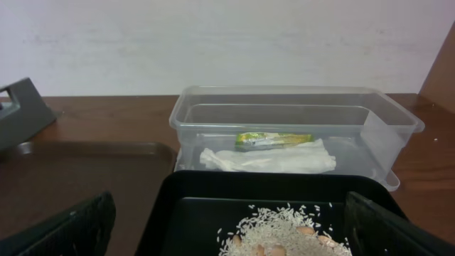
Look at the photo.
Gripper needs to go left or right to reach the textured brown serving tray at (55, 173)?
left
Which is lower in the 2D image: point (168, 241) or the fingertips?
point (168, 241)
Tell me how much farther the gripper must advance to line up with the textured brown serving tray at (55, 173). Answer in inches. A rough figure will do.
8 in
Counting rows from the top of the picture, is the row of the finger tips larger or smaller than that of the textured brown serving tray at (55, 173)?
larger
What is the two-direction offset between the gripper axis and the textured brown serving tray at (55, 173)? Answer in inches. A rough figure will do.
10 in to the left and 6 in down
